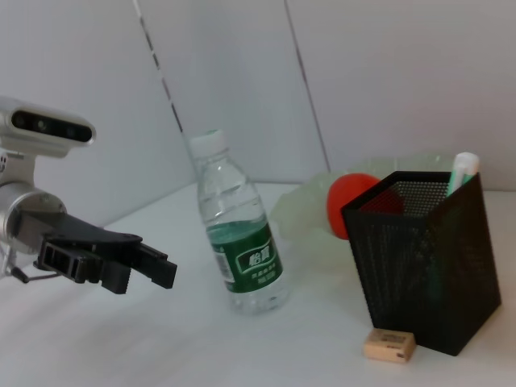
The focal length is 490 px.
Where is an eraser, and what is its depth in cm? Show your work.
Position in the image: (389, 345)
Endpoints: (387, 361), (391, 330)
Size in the image = sqrt((391 - 387)^2 + (361 - 330)^2) = 31 px
Real size ≈ 2.3 cm
Distance from the camera = focal length * real size / size in the image = 490 * 2.3 / 31 = 36.4 cm
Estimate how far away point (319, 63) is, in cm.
67.7
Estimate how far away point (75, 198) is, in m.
0.921
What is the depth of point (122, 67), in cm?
94.5
